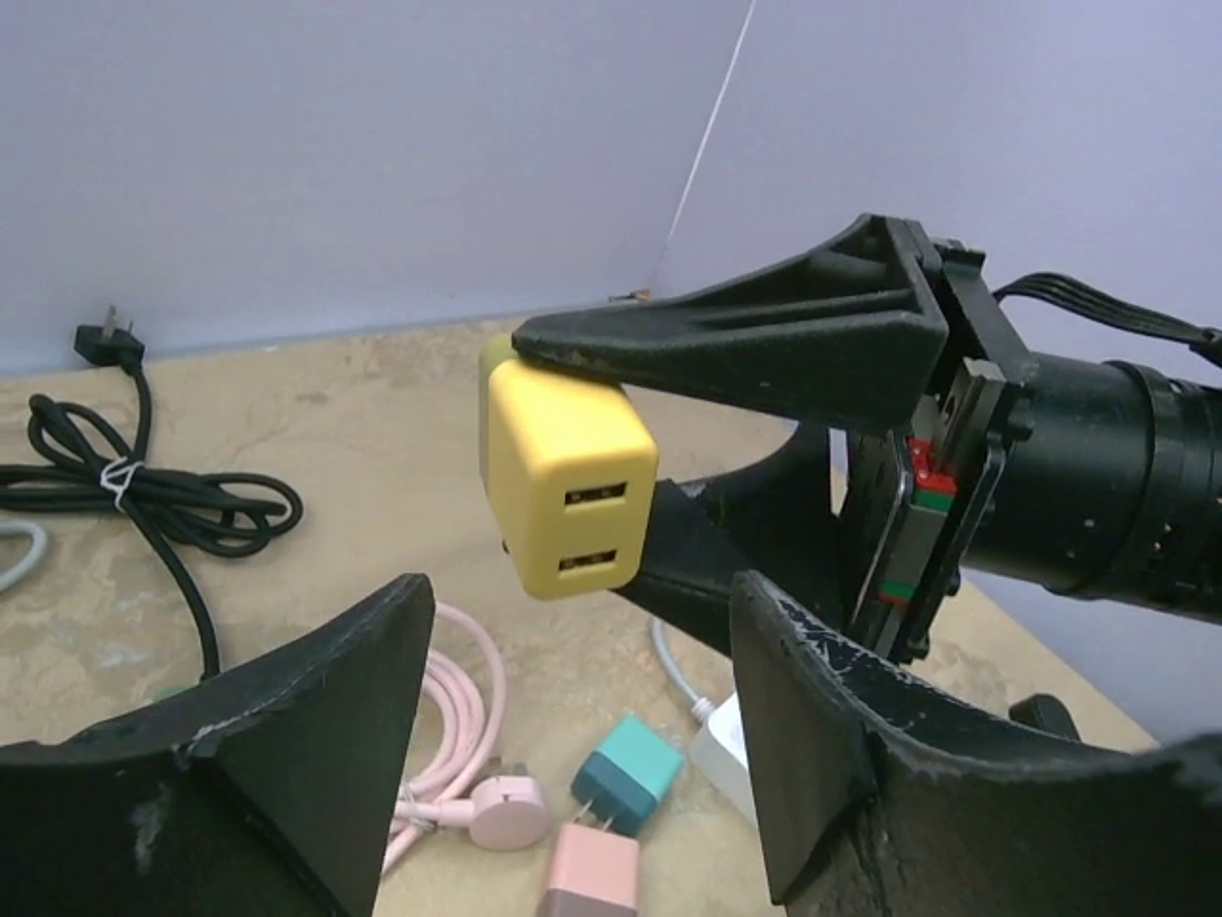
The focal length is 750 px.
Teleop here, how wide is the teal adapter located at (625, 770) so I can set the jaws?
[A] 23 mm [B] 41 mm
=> B
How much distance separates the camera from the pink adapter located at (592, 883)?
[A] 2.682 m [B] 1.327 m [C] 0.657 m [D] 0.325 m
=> D
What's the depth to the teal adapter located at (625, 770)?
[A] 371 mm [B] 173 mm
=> A
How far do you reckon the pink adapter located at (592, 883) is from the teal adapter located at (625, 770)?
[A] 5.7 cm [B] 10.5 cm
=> A
